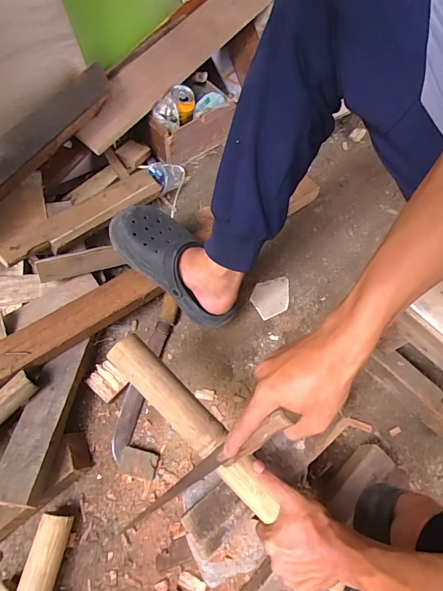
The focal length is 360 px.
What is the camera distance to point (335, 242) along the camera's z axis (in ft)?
2.650

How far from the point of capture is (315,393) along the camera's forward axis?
31.4 centimetres

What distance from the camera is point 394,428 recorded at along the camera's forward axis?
642mm

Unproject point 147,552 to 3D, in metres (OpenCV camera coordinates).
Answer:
(-0.113, 0.396, 0.550)

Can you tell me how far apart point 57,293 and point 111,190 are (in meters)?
0.237

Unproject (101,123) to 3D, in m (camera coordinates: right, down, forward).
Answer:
(-0.242, -0.347, 0.720)

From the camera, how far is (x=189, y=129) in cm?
78.8

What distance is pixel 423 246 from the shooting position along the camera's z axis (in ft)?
0.914

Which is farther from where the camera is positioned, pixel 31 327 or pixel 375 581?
pixel 31 327

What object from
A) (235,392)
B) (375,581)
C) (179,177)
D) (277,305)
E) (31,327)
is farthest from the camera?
(179,177)

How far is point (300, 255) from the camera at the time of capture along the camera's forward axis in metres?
0.782

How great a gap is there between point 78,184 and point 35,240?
22.6 cm

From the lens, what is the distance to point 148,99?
0.798 meters

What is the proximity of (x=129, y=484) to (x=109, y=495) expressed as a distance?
3.4 centimetres

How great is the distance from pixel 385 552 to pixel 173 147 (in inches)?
30.72

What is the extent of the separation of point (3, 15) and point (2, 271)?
1.475 feet

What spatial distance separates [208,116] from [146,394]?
62.5 centimetres

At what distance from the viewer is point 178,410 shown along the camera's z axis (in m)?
0.456

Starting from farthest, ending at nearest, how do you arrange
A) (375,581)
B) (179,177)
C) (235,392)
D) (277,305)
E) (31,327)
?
1. (179,177)
2. (277,305)
3. (235,392)
4. (31,327)
5. (375,581)

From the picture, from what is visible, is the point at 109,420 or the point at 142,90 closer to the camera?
the point at 109,420

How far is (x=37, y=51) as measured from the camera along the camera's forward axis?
68.2 cm

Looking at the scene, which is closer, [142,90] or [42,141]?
[42,141]

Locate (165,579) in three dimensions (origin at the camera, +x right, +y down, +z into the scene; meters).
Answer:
(-0.085, 0.427, 0.537)
